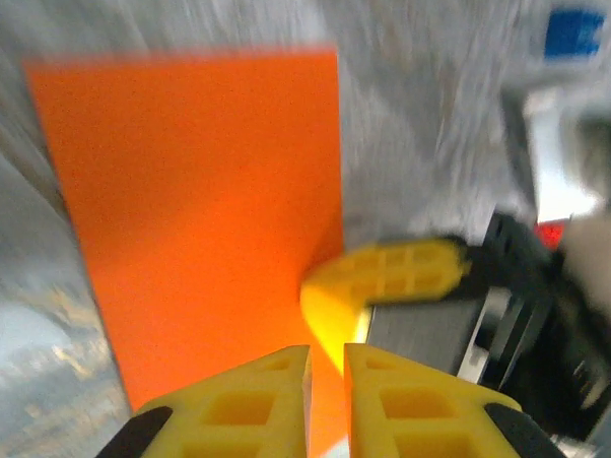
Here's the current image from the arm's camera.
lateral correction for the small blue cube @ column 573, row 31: Right
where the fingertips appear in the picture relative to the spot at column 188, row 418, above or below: Above
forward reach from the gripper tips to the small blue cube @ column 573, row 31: 21.3 centimetres
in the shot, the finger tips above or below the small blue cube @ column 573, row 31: Below
